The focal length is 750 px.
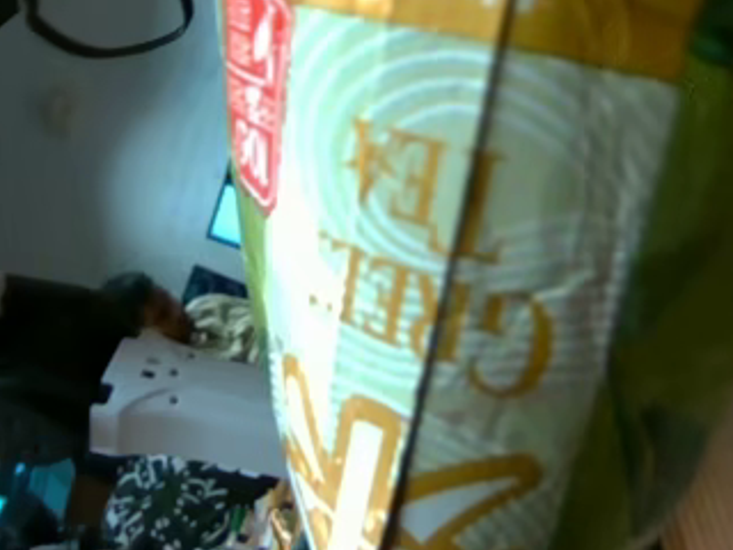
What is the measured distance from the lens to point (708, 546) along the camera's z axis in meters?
0.430

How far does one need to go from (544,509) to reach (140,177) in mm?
4038

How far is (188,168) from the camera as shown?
387.0 cm

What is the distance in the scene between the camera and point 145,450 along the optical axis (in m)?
0.450

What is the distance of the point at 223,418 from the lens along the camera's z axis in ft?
1.471

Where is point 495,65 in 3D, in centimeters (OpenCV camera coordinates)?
(0.9, -1.5, 5.1)

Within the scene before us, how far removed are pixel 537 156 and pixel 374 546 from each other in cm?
3.5

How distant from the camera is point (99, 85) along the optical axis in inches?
150.67

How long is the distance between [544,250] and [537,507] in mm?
22

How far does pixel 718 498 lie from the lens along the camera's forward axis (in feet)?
1.431

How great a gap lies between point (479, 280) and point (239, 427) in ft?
1.354

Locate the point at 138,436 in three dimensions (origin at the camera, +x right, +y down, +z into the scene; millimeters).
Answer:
(-129, 92, 446)

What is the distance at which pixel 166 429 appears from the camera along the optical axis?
1.462ft

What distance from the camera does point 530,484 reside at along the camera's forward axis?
6.1 centimetres

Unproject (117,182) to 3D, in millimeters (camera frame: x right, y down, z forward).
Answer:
(-1264, -482, 3907)

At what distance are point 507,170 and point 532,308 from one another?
11mm

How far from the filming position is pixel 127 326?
0.464m
